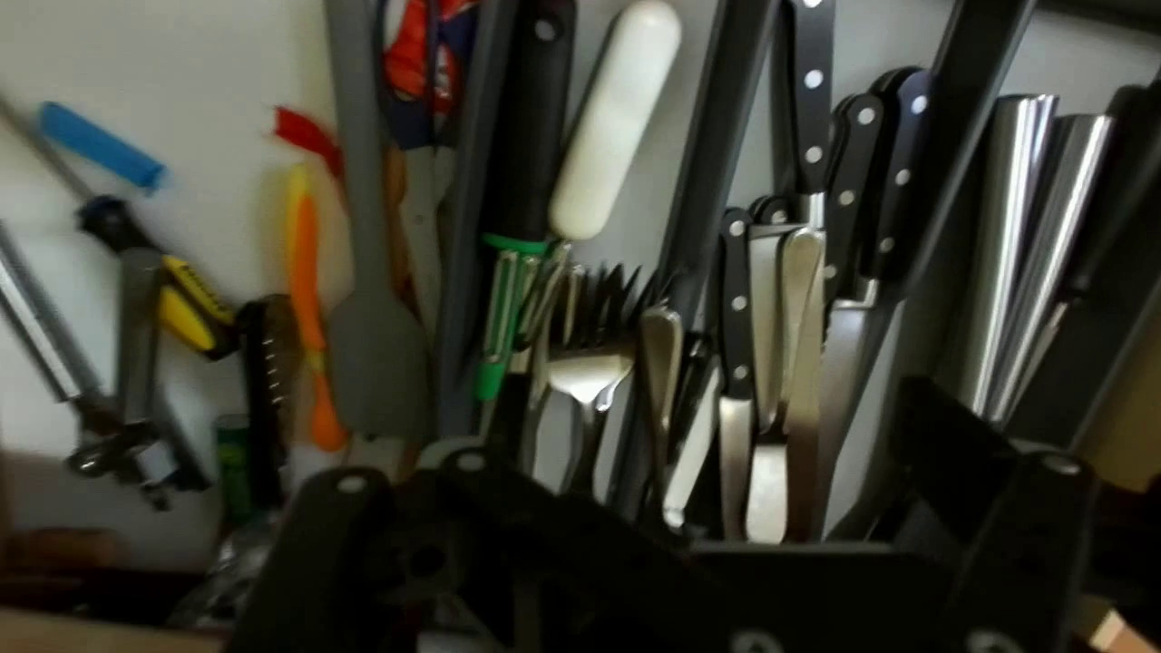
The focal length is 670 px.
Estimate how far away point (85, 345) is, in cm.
37.9
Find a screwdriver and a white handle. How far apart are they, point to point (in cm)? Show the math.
Screwdriver: pixel (195, 314), depth ≈ 34.3 cm
White handle: pixel (647, 30), depth ≈ 28.8 cm
Gap in the image plane ≈ 25.8 cm
Depth gap = 34.3 - 28.8 = 5.5 cm
Straight-line distance = √(gap in the image plane² + depth gap²) = √(25.8² + 5.5²) = 26.4 cm
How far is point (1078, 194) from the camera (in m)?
0.323
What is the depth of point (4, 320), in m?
0.370
